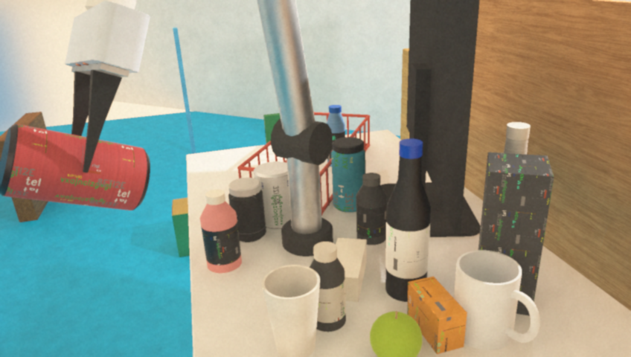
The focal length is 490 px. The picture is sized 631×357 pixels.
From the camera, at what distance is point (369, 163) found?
119.4 cm

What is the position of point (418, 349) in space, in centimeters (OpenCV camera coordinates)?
(12.1, 20.1, 57.3)

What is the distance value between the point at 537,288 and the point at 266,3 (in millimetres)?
558

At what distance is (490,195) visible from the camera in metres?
0.611

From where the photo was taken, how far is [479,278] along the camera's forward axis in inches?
25.62

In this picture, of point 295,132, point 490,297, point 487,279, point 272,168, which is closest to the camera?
point 490,297

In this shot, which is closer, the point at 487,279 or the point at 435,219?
the point at 487,279

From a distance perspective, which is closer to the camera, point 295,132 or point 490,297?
point 490,297

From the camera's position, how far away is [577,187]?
0.994 m

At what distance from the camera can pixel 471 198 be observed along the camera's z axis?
39.26 inches

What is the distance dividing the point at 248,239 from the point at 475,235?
0.398m

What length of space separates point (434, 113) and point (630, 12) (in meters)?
0.370

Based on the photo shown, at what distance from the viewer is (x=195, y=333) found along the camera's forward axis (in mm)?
659

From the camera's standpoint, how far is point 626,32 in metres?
0.832

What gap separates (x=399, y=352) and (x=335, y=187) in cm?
43.2

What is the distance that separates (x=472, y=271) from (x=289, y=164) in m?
0.320

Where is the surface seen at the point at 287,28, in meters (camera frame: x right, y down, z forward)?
(-0.038, -0.204, 0.667)

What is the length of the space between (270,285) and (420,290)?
195 millimetres

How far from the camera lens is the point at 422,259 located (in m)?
0.678

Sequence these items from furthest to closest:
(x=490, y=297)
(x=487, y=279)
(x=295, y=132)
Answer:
(x=295, y=132), (x=487, y=279), (x=490, y=297)

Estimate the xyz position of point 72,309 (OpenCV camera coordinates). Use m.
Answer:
(-1.047, 0.566, 2.107)

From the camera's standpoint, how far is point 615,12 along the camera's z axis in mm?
847
